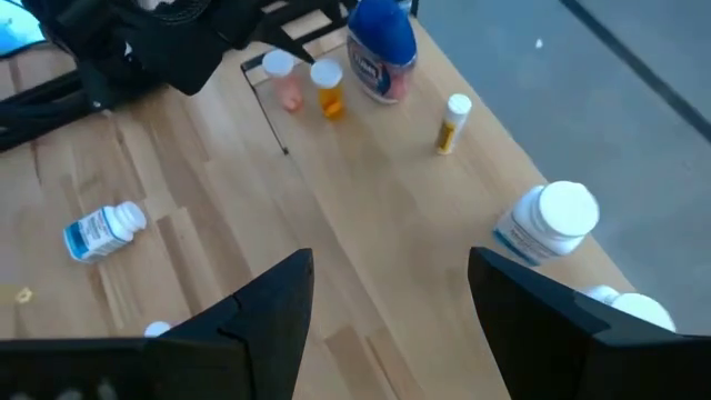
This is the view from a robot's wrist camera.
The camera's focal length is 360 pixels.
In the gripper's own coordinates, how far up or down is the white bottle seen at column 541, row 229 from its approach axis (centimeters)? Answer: down 4.9 cm
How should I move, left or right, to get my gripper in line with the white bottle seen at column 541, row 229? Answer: right
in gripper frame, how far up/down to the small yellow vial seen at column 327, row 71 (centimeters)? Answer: up 5.0 cm
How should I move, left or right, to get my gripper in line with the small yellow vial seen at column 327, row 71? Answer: left
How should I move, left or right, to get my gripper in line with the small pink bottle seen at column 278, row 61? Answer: left
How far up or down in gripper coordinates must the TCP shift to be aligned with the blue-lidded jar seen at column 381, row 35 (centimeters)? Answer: up 7.8 cm
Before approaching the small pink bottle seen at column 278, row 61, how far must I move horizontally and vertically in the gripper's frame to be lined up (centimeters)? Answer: left 8.5 cm, then up 5.9 cm
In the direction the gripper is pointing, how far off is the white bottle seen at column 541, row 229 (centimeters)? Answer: 12.5 cm
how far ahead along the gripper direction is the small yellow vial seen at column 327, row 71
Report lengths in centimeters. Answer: 23.6 cm
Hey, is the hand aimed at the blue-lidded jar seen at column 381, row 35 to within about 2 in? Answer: nope
